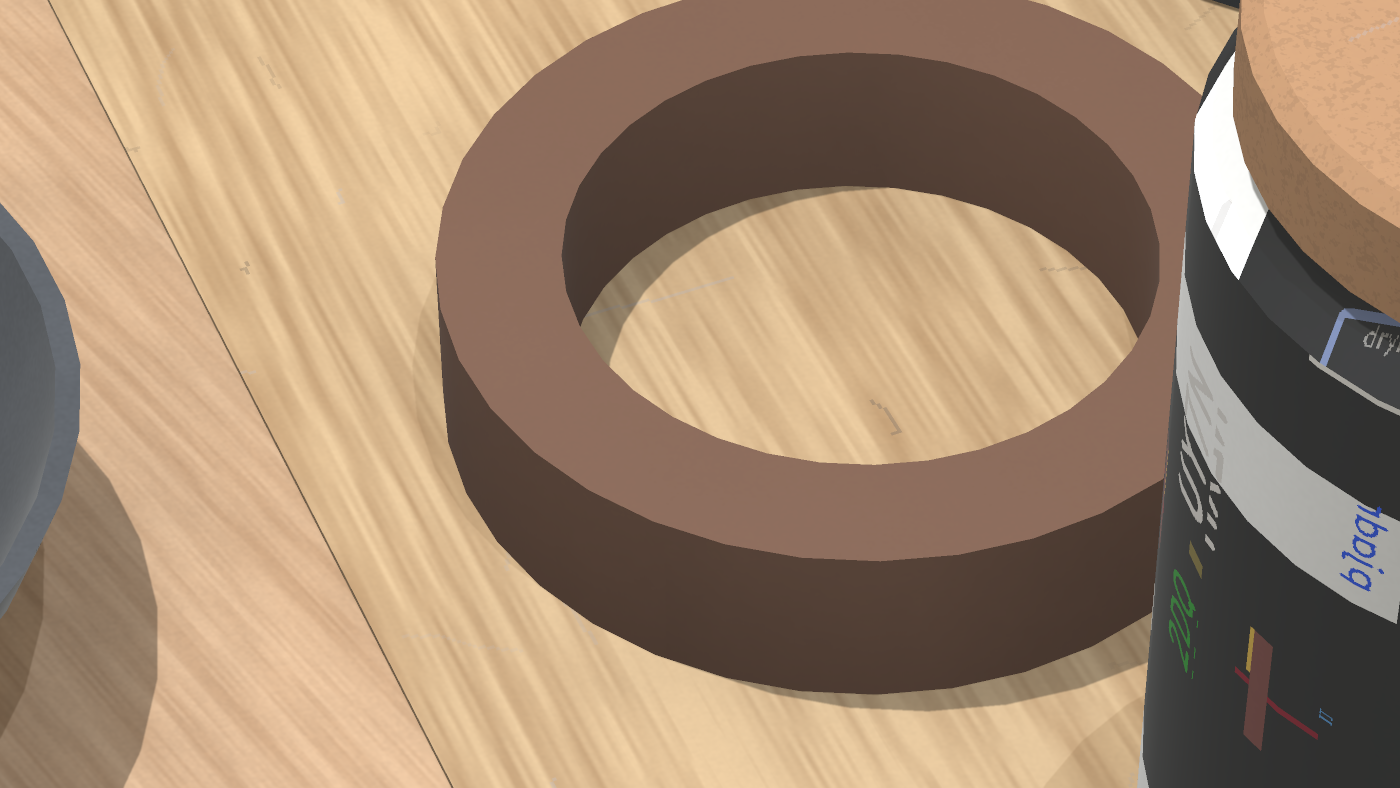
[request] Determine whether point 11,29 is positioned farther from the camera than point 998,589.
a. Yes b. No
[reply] a
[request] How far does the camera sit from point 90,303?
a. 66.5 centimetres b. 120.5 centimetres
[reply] a
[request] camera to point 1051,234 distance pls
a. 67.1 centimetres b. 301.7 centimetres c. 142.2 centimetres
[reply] a
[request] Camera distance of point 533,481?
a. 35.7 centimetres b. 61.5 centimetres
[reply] b
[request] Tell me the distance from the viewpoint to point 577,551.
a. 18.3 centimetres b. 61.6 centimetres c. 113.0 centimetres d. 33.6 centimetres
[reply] b
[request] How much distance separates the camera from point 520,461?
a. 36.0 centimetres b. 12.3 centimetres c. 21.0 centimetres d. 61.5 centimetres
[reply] d
